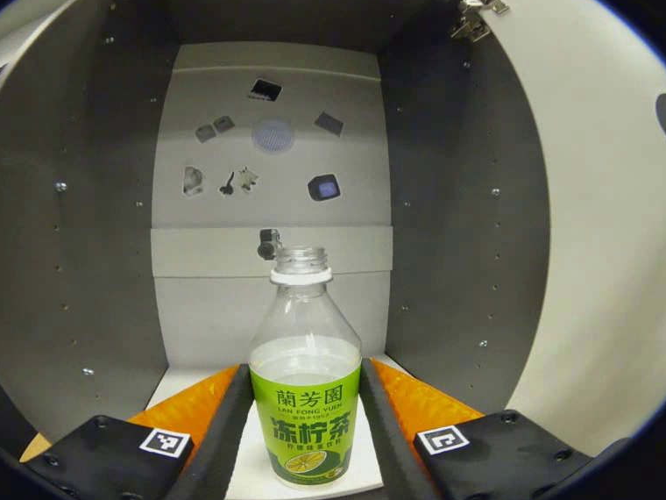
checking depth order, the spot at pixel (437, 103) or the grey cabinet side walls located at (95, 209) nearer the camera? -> The grey cabinet side walls located at (95, 209).
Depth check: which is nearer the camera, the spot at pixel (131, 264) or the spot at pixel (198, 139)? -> The spot at pixel (131, 264).
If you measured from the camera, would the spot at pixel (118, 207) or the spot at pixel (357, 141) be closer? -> The spot at pixel (118, 207).
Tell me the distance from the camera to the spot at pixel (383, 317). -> 42.9 cm.
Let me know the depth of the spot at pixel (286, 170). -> 39.1 cm.
